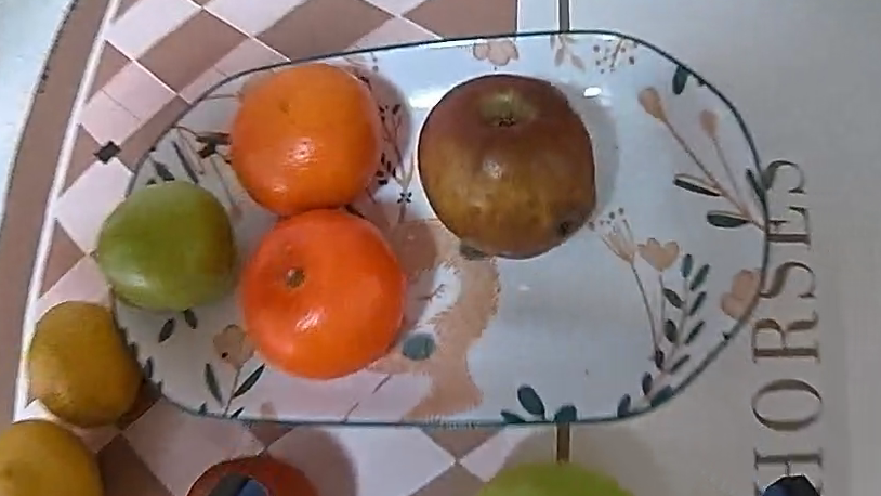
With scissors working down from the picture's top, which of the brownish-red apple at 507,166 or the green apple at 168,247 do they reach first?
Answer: the brownish-red apple
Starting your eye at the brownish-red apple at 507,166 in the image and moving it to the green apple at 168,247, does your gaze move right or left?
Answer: left
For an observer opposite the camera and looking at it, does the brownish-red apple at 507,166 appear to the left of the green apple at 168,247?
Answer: yes
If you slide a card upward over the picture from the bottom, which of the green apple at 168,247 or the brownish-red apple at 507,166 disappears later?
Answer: the brownish-red apple
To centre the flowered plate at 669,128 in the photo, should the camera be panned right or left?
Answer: right
